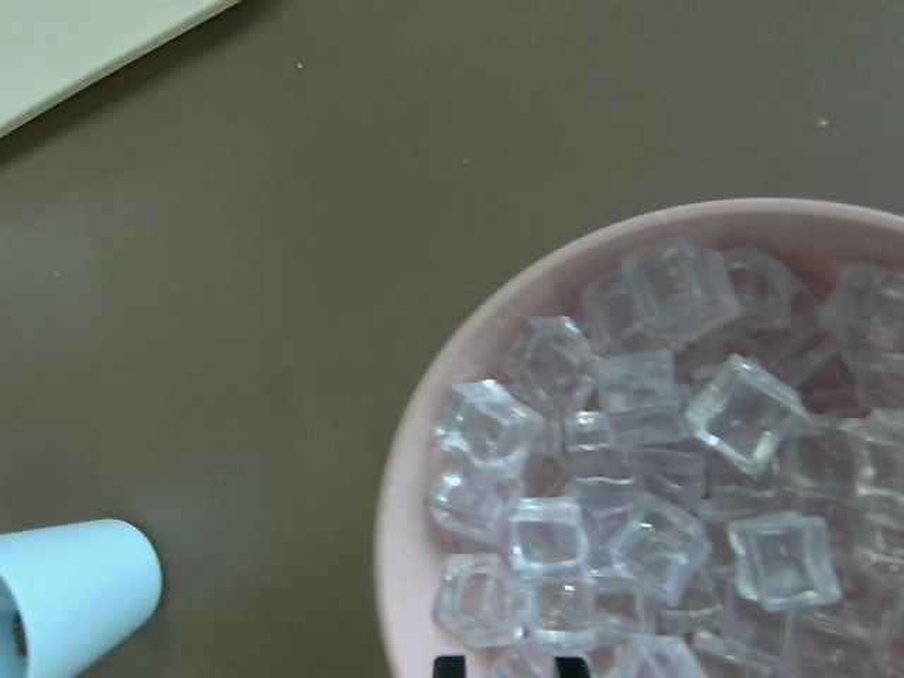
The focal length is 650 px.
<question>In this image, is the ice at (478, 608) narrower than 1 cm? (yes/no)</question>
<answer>No</answer>
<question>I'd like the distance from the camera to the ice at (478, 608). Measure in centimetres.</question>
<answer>21.4 cm</answer>
